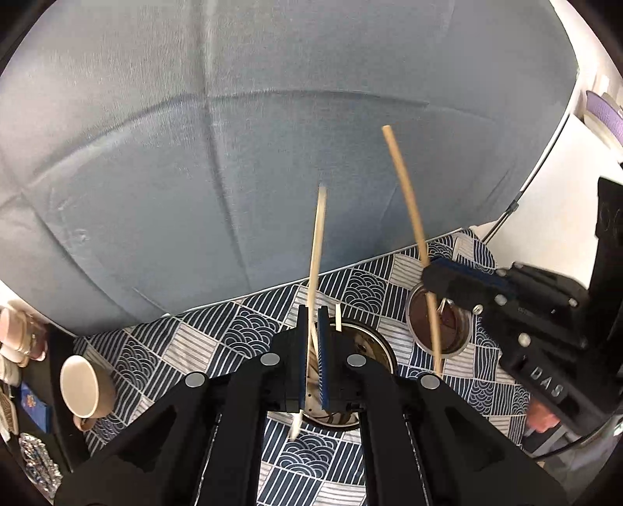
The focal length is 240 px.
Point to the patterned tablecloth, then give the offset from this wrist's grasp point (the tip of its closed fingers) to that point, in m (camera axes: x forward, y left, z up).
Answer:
(249, 331), offset (0.225, 0.096, -0.086)

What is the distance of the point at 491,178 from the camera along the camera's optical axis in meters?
0.38

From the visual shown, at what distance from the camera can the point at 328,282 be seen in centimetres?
42.2

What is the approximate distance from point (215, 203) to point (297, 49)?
0.486ft

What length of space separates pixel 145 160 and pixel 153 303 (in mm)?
237

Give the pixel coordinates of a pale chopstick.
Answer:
(316, 249)

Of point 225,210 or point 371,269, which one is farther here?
point 371,269

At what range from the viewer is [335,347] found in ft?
0.29

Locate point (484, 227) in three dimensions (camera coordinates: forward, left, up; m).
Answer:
(0.603, -0.540, 0.084)

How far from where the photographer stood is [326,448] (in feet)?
0.86

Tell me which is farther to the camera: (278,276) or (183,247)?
(278,276)

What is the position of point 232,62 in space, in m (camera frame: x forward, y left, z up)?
(0.111, 0.051, 0.123)

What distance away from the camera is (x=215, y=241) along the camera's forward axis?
247 millimetres

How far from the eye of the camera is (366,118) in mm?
187

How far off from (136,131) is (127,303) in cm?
26.0

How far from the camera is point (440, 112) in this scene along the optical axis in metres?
0.20

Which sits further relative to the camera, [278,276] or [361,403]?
[278,276]

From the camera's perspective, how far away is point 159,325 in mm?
331

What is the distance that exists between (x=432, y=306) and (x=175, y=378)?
0.36m
